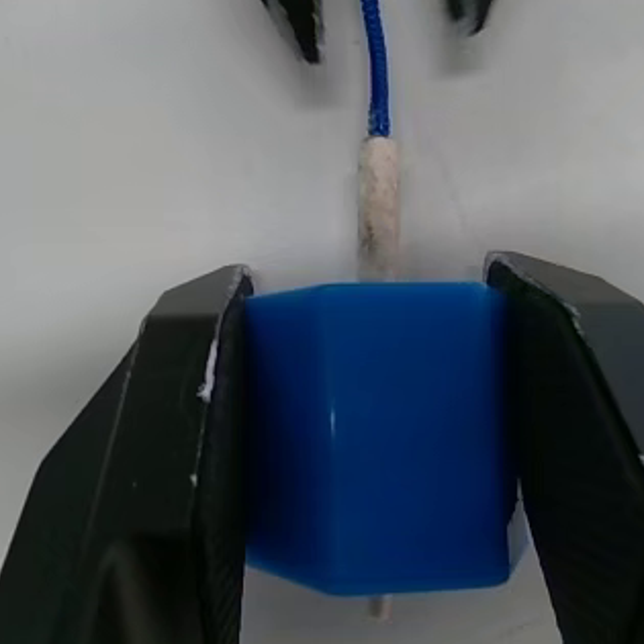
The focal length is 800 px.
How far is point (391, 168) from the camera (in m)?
0.106
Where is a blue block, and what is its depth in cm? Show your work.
Location: (371, 428)
Edges: (380, 282), (382, 593)
Size in the image = √((382 − 380)² + (593 − 282)²) = 311 px
True size ≈ 2.9 cm
Depth = focal length × true size / size in the image = 800 × 2.9 / 311 = 7.5 cm
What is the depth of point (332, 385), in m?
0.076
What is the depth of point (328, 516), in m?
0.074
